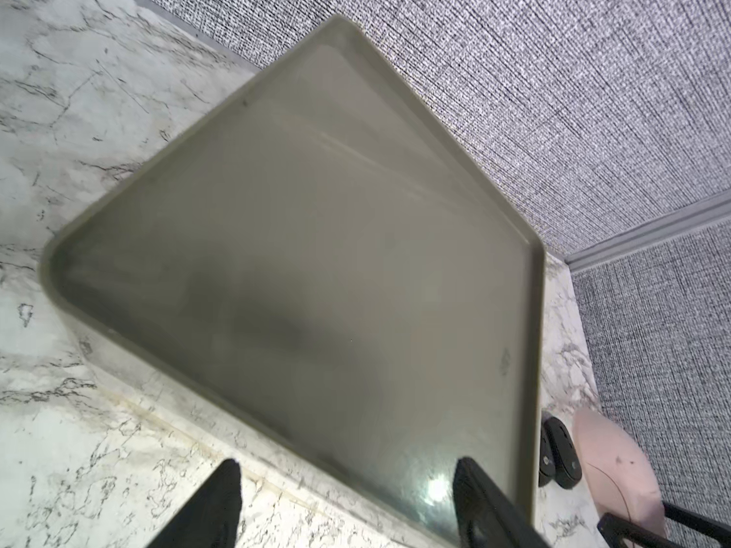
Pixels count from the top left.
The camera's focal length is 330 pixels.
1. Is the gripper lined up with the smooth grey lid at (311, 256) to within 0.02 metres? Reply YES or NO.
NO
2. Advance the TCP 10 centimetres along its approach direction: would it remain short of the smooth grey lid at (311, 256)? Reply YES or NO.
NO
